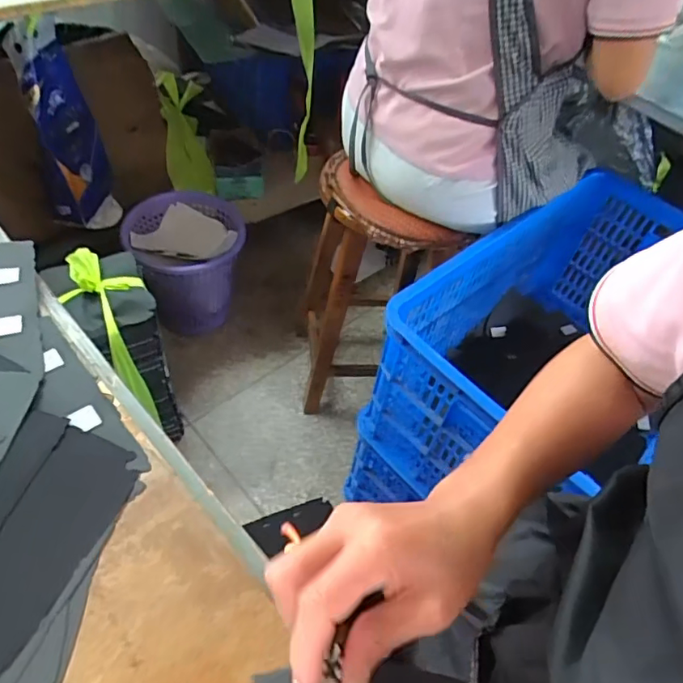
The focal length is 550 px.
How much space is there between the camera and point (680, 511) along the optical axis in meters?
0.202

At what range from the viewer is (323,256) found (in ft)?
4.134

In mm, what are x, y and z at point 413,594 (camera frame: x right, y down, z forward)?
(32, 113, 245)

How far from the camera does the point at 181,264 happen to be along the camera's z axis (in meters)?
1.252

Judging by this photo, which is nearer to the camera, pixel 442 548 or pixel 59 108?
pixel 442 548

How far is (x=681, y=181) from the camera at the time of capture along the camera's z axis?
1217 millimetres

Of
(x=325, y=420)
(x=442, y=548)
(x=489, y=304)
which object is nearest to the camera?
(x=442, y=548)

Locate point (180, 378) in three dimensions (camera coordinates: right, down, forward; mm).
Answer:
(-425, 97, 1450)

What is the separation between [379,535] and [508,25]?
0.621 metres

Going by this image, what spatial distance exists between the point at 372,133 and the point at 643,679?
799 millimetres

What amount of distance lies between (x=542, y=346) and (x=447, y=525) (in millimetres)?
934

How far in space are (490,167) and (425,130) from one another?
0.351 feet

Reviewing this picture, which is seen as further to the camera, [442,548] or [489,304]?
[489,304]

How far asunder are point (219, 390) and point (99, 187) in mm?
630

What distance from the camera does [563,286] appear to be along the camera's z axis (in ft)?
3.826

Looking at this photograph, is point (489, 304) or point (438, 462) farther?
point (489, 304)

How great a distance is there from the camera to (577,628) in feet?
0.841

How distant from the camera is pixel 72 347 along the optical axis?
479 mm

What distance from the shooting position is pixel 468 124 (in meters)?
0.747

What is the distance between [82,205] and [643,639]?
1433 mm

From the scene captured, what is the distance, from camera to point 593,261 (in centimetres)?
112.4

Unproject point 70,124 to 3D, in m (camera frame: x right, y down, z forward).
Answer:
(-0.642, -0.515, 1.301)

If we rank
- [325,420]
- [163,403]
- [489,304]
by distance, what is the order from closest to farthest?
[489,304] < [163,403] < [325,420]
